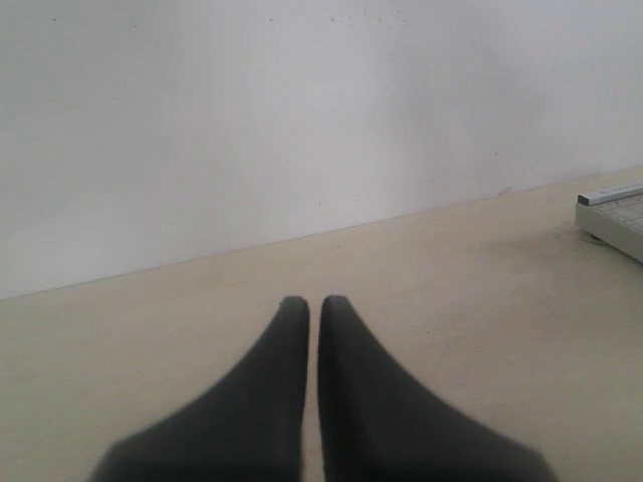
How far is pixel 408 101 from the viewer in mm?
651

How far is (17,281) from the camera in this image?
670mm

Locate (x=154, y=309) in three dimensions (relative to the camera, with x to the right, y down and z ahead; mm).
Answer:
(-198, 112, 601)

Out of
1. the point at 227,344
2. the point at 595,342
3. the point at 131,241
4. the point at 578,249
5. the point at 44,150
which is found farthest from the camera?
the point at 131,241

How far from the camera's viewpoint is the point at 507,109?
2.227ft

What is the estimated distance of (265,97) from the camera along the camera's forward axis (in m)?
0.62

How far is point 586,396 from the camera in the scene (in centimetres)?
37.1

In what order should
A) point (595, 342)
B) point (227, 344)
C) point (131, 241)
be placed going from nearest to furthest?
point (595, 342) → point (227, 344) → point (131, 241)

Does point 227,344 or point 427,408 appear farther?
point 227,344

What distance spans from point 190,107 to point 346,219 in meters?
0.26

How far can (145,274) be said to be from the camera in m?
0.69

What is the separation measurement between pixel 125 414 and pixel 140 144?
12.93 inches

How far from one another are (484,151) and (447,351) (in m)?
0.36

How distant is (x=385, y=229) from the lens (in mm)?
691

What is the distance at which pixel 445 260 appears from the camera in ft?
1.92

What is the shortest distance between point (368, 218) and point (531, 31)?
32.7 centimetres

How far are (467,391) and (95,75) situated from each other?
52.6cm

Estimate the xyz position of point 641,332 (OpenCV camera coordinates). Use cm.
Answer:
(28.1, 9.8, 42.1)

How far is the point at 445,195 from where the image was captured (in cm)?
71.7

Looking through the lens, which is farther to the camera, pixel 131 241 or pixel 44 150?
pixel 131 241

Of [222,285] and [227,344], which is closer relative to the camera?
[227,344]

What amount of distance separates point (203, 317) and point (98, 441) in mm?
174

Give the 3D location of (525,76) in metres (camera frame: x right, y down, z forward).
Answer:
(0.287, -0.194, 0.664)
